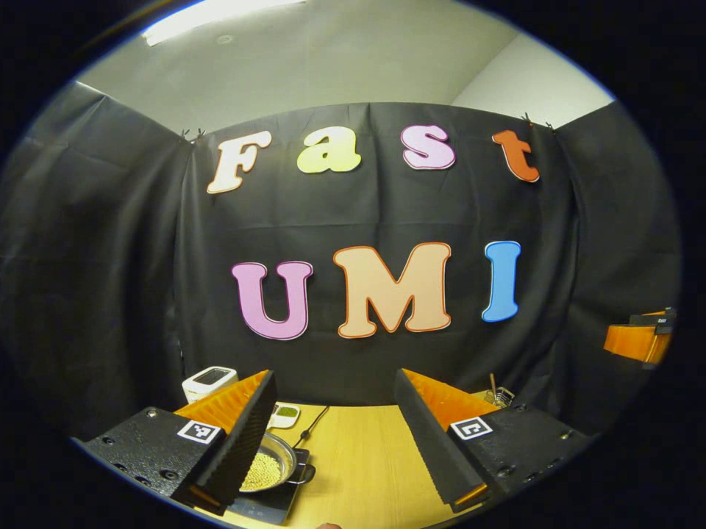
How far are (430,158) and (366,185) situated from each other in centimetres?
22.9

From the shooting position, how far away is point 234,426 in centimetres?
6.6

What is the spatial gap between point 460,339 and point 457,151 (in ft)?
2.155

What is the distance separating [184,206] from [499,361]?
4.177 feet

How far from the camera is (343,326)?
63.0cm

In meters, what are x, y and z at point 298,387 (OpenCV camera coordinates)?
(-0.168, 0.449, 0.642)

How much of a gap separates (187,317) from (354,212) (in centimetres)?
69.4

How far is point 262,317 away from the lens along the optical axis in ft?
2.126

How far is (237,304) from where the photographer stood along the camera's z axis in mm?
652

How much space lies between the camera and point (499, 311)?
609 millimetres

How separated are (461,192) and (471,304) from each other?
1.225 ft

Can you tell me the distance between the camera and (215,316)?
2.157 feet

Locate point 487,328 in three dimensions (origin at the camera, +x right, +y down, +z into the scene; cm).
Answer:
(42.1, 22.0, 61.4)

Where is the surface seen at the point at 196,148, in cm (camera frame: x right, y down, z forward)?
(-61.0, -53.7, 67.4)

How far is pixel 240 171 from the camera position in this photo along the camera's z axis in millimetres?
659

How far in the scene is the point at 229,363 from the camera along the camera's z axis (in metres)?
0.655

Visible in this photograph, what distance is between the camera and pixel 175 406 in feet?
1.764

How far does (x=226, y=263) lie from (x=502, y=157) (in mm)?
1000
